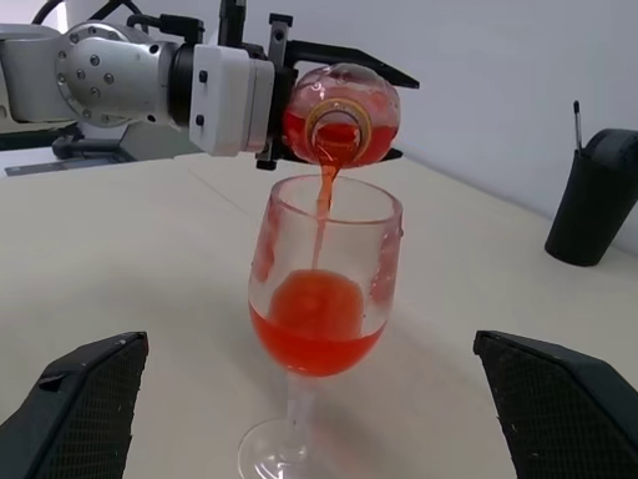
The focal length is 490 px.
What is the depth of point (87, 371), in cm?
7.7
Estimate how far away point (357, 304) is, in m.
0.23
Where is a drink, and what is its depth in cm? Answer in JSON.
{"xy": [310, 329], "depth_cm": 22.7}
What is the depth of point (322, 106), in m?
0.24
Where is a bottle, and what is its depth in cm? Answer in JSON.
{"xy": [340, 121], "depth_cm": 24.1}
